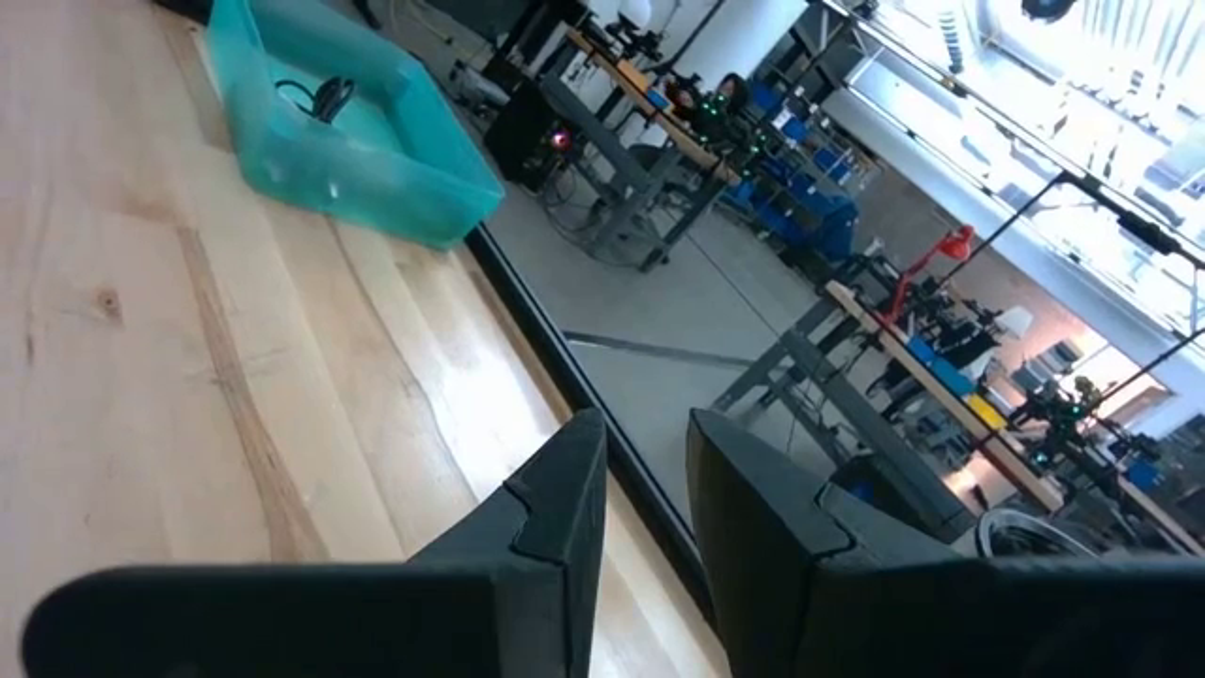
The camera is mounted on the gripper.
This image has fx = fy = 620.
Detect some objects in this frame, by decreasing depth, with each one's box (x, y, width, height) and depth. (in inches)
- black cable: [538, 168, 100, 101]; 134.4 in
- wooden workbench: [567, 28, 175, 158]; 133.7 in
- wooden workbench: [827, 281, 378, 275]; 90.3 in
- black cable: [275, 77, 81, 47]; 18.0 in
- teal plastic bin: [207, 0, 296, 249]; 16.8 in
- wooden workbench: [0, 0, 725, 676]; 10.8 in

